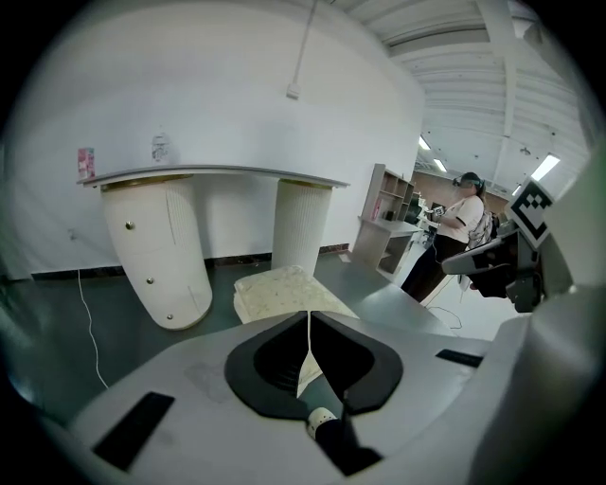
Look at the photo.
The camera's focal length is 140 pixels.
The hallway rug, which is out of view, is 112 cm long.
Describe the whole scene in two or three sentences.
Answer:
A wide-angle view shows a room with a white wall, a dark floor and a long table standing on pale, ribbed supports, with a cream padded seat in front of it. On the right, a person wearing a headset stands near a desk with shelves, under a ceiling with bright lights. Grey and black robot or gripper parts fill the foreground.
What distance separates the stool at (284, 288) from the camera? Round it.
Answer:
That's 42 centimeters.
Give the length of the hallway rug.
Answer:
The hallway rug is 112 cm long.
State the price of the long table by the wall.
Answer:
Can't tell from the photo.
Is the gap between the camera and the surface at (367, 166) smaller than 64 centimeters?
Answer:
Nope.
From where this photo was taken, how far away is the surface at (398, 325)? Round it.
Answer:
It's about 76 centimeters away.
